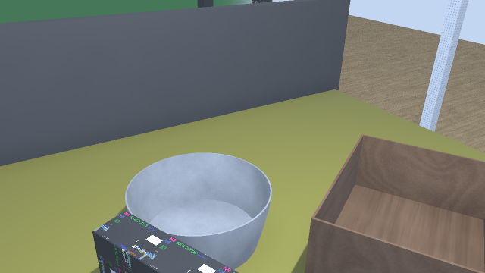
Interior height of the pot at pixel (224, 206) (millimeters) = 63
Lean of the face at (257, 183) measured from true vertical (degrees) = 9
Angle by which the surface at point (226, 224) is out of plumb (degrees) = 90
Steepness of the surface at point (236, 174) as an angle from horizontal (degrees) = 80
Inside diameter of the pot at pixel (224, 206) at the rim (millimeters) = 155
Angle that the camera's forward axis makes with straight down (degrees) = 63
